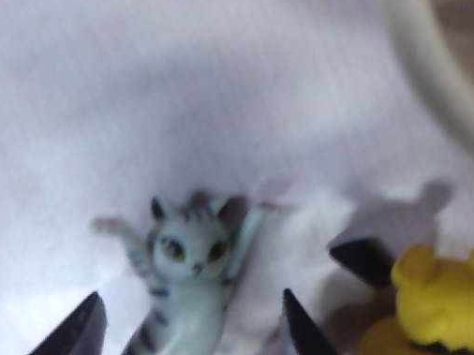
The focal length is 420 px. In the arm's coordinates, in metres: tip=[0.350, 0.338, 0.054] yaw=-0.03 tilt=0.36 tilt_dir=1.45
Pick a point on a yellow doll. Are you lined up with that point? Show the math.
Yellow doll: at (441, 300)
Spot straight below the gripper: (196, 294)
Offset right in the image ≈ 0.053 m
Offset up in the image ≈ 0.002 m
Image right, in the arm's axes = (cos(yaw), sin(yaw)) = (cos(-0.03), sin(-0.03)) = (1.000, -0.030)
Image up, in the arm's axes = (-sin(yaw), cos(yaw)) = (0.030, 1.000)
Move = offset right · image right + offset up · image up = 0.053 · (1.000, -0.030) + 0.002 · (0.030, 1.000) = (0.053, 0.000) m
New position = tip + move = (0.350, 0.338) + (0.053, 0.000) = (0.403, 0.338) m
Distance to move = √(0.053² + 0.000²) = 0.053 m
Lined up (within 0.02 m)? 0.053 ≥ 0.02, so no
